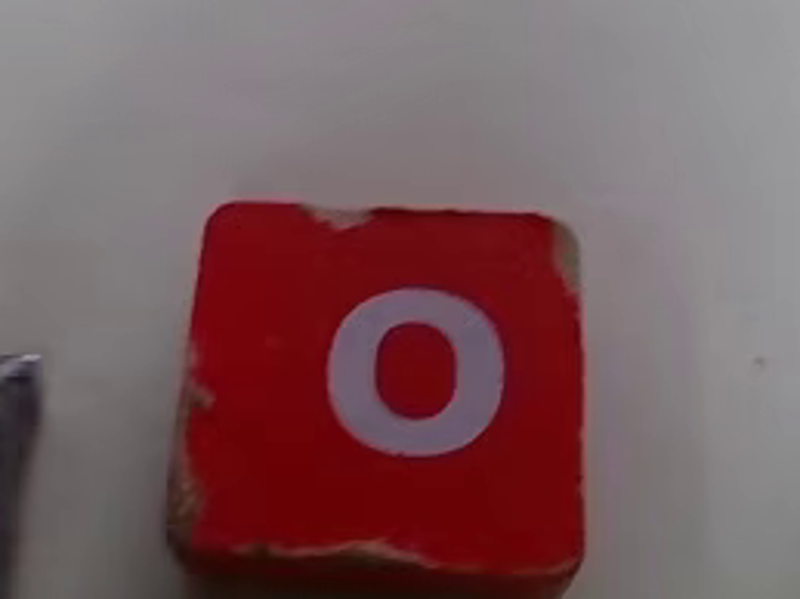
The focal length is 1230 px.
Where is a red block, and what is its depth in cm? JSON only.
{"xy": [378, 418], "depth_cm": 8.9}
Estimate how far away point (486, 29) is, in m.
0.121
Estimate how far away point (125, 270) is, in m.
0.111
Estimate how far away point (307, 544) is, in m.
0.087
